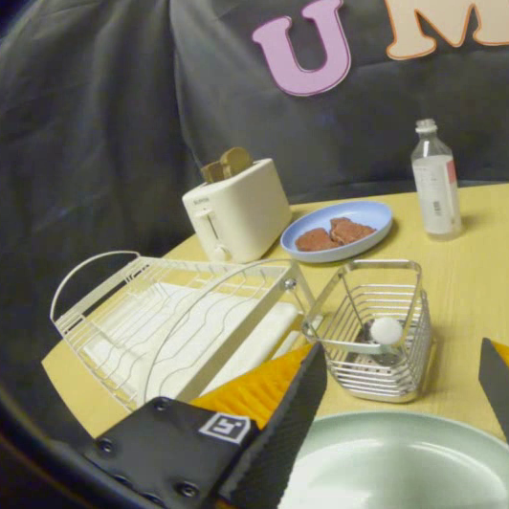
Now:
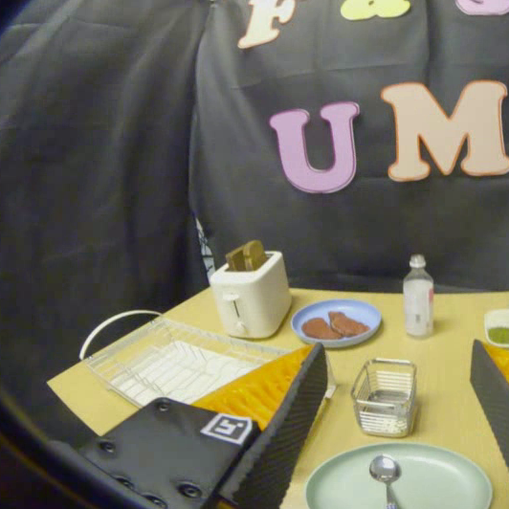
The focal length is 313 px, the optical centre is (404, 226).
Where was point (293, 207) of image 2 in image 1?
[291, 116]
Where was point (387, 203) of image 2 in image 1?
[394, 91]
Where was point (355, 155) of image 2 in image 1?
[347, 44]
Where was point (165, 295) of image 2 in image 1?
[164, 237]
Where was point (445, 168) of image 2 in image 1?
[454, 41]
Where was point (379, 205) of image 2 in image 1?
[385, 95]
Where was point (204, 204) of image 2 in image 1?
[197, 135]
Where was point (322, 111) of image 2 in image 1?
[304, 11]
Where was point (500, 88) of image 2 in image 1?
out of view
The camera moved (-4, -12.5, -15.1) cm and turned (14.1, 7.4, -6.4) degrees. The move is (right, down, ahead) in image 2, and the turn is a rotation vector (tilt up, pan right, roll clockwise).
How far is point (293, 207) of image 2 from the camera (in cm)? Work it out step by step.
Match in image 1: (291, 116)
Lens distortion: too large to triangulate
Estimated depth ≈ 95.6 cm
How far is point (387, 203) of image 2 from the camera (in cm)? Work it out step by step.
Match in image 1: (394, 91)
Lens distortion: too large to triangulate
Estimated depth ≈ 91.0 cm
